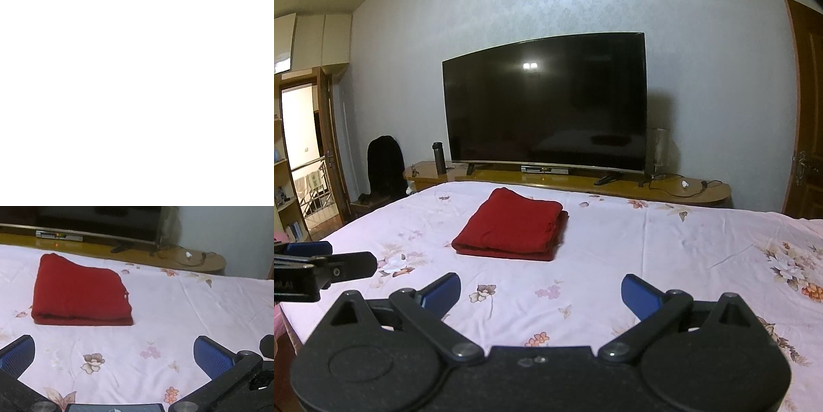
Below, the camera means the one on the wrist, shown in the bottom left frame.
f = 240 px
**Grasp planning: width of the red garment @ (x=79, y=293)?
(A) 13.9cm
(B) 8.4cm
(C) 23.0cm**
(C)

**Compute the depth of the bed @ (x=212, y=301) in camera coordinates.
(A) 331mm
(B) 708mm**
(B)

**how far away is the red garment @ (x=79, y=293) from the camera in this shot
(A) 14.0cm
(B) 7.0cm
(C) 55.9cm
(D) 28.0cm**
(C)

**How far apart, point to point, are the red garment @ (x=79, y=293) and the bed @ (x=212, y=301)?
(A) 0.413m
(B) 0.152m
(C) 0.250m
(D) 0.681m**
(A)

